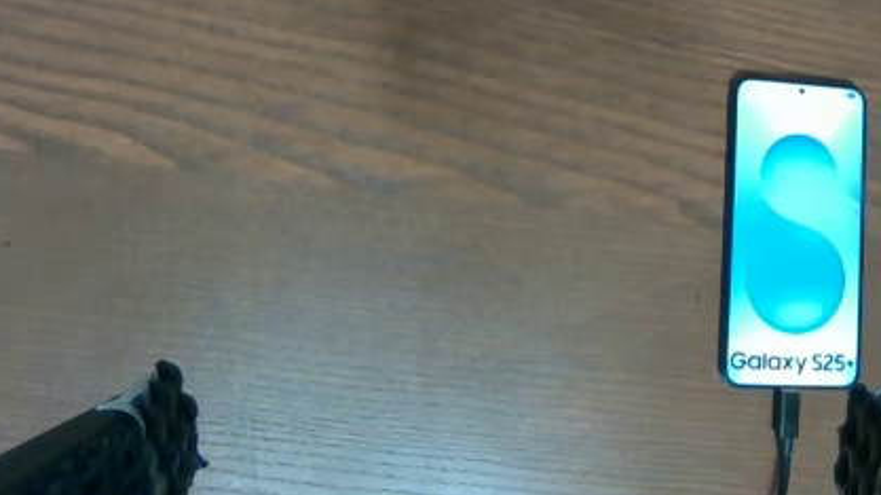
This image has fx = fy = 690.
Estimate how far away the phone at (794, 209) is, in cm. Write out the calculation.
Physical size ≈ 15.9 cm
Opposite edges: (788, 385), (800, 77)
Size in pixels = √((800 - 788)² + (385 - 77)²) = 308 px
Distance from the camera = focal length · physical size / size in pixels = 690 · 15.9 / 308 = 35.6 cm
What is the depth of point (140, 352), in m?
0.300
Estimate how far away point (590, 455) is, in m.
0.334
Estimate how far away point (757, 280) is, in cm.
34.8
